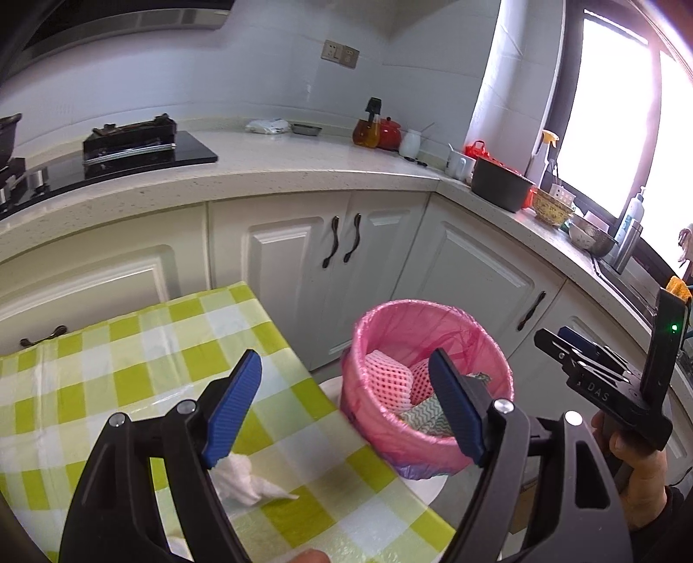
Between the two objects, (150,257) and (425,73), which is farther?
(425,73)

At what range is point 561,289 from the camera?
1.618 ft

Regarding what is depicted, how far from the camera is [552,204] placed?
0.61 meters

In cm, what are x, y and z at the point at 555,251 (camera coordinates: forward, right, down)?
(46.7, 48.0, -7.6)

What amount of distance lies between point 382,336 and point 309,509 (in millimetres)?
285

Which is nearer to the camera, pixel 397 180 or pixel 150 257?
pixel 150 257

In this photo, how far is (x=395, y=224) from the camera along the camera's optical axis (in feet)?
2.35

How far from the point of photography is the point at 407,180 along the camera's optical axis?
0.58 m

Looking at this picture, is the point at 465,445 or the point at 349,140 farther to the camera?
the point at 349,140

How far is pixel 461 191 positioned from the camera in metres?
0.62

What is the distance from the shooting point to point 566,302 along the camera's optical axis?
485 millimetres

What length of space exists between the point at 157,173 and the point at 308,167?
0.812 ft

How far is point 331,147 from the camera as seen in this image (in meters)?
0.69

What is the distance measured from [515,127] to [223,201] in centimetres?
121.0

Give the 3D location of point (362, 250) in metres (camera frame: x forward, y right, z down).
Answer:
(0.686, 0.045, -0.090)

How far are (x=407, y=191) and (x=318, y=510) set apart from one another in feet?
2.23

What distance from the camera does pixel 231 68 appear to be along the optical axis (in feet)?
1.98

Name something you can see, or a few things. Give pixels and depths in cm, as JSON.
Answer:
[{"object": "green-checked worktop", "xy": [129, 346], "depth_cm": 28.5}, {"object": "crumpled white tissue", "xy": [249, 481], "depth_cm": 18.5}]
